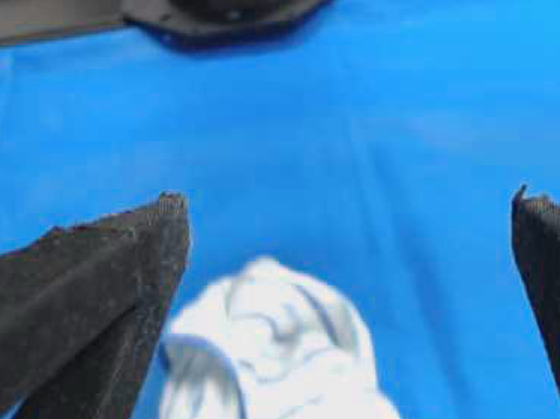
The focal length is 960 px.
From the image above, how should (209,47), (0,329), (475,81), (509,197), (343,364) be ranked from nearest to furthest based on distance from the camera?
(0,329), (343,364), (509,197), (475,81), (209,47)

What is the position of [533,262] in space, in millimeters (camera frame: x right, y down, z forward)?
(40, 8, 150)

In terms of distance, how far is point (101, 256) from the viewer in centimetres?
13.0

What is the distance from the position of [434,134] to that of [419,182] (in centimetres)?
5.4

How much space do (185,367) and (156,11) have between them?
0.427m

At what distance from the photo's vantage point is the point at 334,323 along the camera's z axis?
0.485m

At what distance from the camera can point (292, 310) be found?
1.591ft

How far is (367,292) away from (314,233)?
0.208ft

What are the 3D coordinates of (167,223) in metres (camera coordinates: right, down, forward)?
(-0.018, 0.002, 0.155)

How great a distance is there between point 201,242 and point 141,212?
1.488ft

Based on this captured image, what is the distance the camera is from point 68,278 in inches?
4.72

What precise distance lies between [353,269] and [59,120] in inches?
11.51

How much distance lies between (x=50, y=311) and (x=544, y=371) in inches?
16.17

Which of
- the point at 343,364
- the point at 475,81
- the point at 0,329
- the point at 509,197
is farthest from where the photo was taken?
the point at 475,81

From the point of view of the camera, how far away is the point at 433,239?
574mm

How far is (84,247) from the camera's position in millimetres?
133

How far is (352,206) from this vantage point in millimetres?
610

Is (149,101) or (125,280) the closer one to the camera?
(125,280)

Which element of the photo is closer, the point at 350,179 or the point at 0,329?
the point at 0,329

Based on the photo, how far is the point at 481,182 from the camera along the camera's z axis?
0.609 m

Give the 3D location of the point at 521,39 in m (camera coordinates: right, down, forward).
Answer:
(0.189, -0.133, 0.736)

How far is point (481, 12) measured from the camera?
2.552 ft

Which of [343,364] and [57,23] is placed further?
[57,23]
